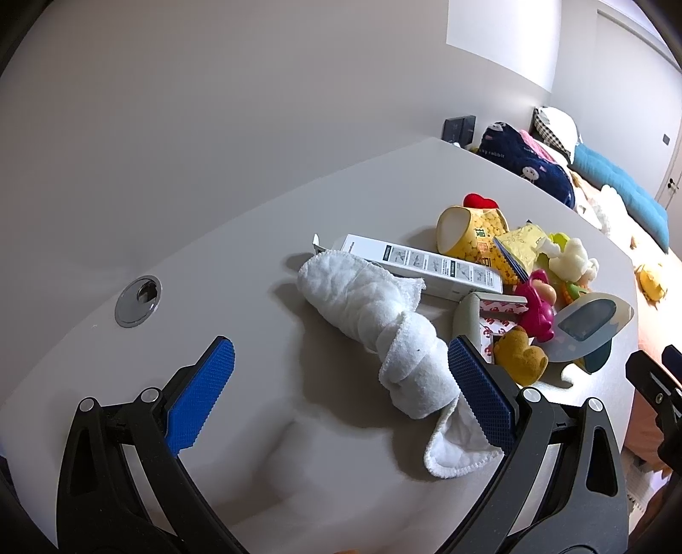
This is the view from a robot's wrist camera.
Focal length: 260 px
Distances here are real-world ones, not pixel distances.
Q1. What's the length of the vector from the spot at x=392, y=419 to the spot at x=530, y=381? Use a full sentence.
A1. The spot at x=392, y=419 and the spot at x=530, y=381 are 10.5 centimetres apart.

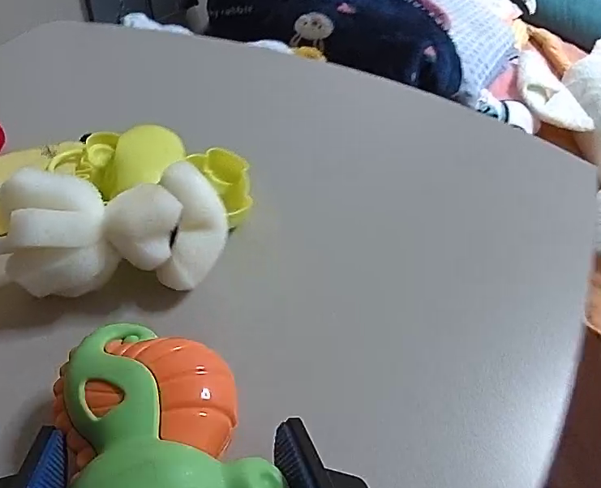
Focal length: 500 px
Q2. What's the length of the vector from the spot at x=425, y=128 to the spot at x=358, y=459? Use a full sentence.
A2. The spot at x=425, y=128 and the spot at x=358, y=459 are 19.6 centimetres apart.

